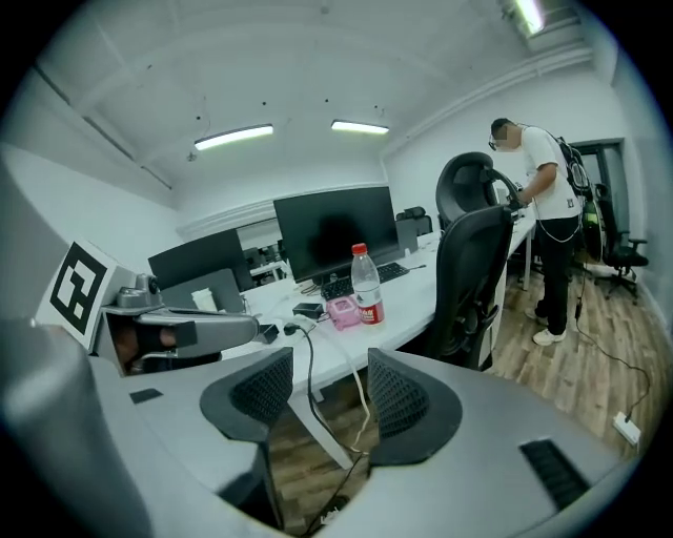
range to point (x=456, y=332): 45.9 centimetres.
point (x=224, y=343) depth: 11.5 centimetres.
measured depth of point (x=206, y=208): 266.0 centimetres.
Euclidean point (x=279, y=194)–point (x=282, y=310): 307.2 centimetres.
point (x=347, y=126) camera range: 225.5 centimetres.
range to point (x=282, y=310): 70.9 centimetres.
